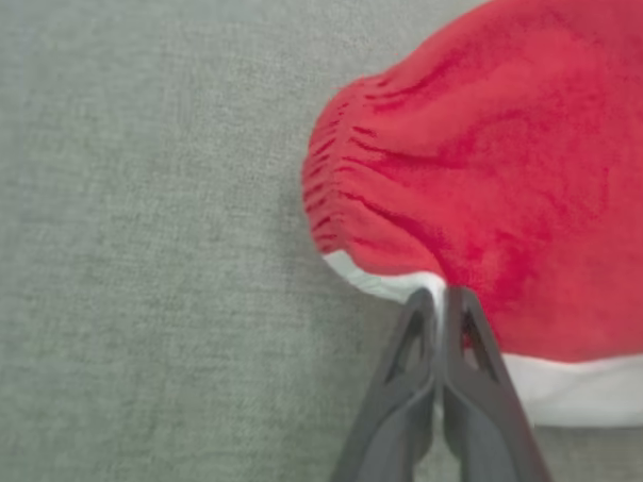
shallower of the spot at (x=98, y=212) and the garment at pixel (x=633, y=151)	garment at pixel (x=633, y=151)
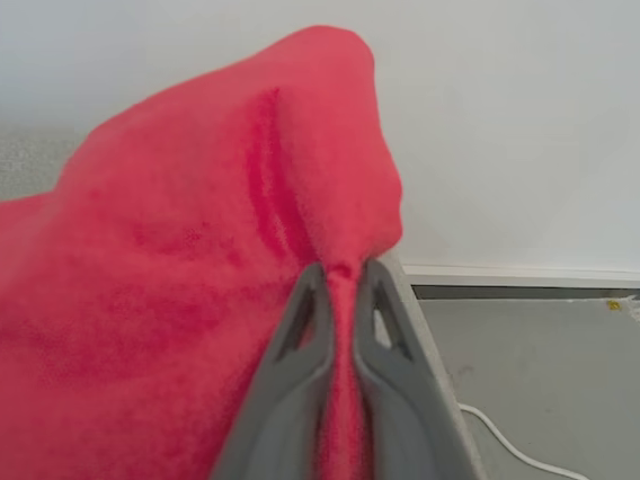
shallower of the spot at (x=545, y=419) and the spot at (x=387, y=17)	spot at (x=387, y=17)
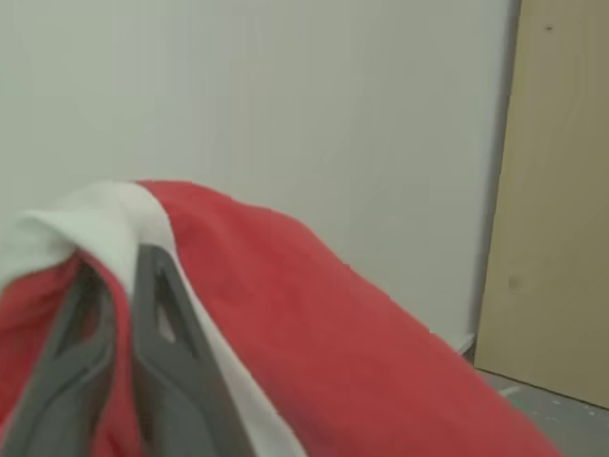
shallower of the spot at (x=329, y=147) and the spot at (x=177, y=133)	spot at (x=177, y=133)
